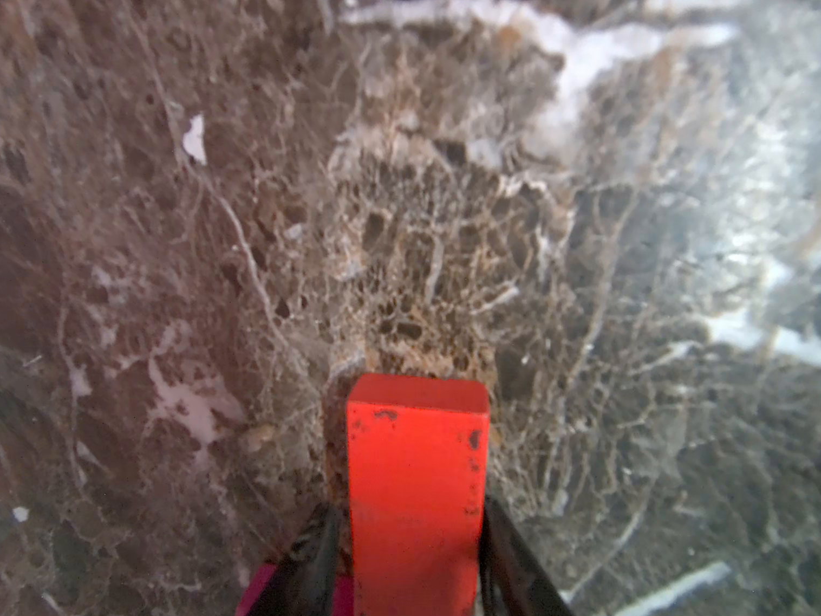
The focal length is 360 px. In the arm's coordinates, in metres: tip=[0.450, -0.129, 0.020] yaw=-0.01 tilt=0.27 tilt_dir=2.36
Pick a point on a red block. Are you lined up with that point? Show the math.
Red block: at (417, 494)
Going straight down, the gripper lands at: (405, 520)
Gap right in the picture ≈ 0.005 m
Gap up in the picture ≈ 0.018 m
Picture right, in the arm's axes = (cos(yaw), sin(yaw)) = (cos(-0.01), sin(-0.01)) = (1.000, -0.010)
Picture up, in the arm's axes = (-sin(yaw), cos(yaw)) = (0.010, 1.000)
Move = gap right · picture right + gap up · picture up = 0.005 · (1.000, -0.010) + 0.018 · (0.010, 1.000) = (0.005, 0.018) m
Goal = tip + move = (0.450, -0.129) + (0.005, 0.018) = (0.455, -0.111) m
Length of the move = √(0.005² + 0.018²) = 0.019 m
Lined up (within 0.02 m)? 0.019 < 0.02, so yes
